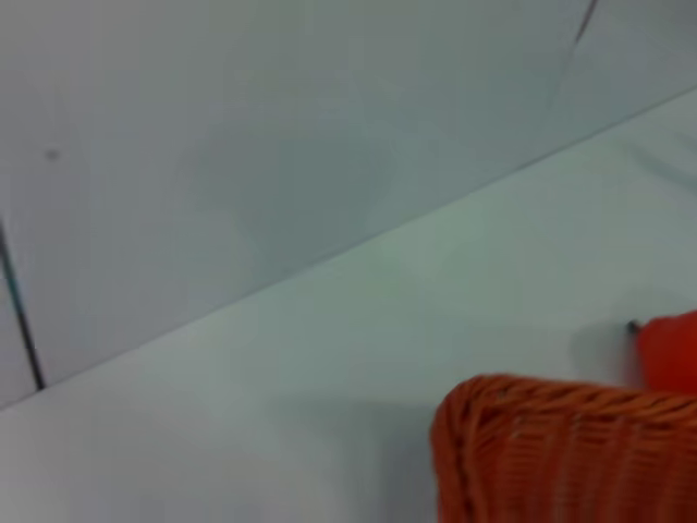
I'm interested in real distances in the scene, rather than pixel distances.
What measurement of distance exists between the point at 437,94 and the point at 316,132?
0.091 metres

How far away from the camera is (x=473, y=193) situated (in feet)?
1.674

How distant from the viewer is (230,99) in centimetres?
28.5

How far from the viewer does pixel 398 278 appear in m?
0.429

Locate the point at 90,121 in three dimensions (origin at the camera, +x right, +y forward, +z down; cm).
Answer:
(-9.2, 24.7, -5.3)

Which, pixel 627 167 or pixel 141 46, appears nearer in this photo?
pixel 141 46

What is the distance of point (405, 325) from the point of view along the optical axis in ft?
1.316

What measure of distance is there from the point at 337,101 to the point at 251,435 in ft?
0.565

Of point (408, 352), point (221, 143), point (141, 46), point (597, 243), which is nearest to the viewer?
point (141, 46)

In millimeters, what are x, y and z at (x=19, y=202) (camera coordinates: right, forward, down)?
(-121, 252, -23)

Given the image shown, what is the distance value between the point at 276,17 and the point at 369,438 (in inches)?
8.10

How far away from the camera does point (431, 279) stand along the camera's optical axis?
0.434 m

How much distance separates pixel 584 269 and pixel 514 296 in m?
0.067

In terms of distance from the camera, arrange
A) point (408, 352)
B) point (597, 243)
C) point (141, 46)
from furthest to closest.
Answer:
point (597, 243) > point (408, 352) > point (141, 46)

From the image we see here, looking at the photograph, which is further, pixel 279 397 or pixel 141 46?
pixel 279 397

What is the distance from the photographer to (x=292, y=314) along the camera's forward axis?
393mm

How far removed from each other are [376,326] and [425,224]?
0.356 ft

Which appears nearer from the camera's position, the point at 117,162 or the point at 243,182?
the point at 117,162

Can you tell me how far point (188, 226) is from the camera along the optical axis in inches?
12.71

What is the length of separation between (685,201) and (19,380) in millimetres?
508

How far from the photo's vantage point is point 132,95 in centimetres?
25.0

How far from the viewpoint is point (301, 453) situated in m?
0.328

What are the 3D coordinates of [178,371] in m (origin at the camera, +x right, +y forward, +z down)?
(-0.086, 0.352, 0.056)
